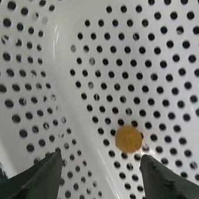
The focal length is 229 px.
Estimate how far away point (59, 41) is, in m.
0.20
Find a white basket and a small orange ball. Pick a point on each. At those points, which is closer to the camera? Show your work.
White basket: at (4, 74), depth ≈ 16.4 cm
Small orange ball: at (128, 137), depth ≈ 18.7 cm
Depths: 16.4 < 18.7
Closer: white basket
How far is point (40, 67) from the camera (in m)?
0.20
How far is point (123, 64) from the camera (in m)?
0.19
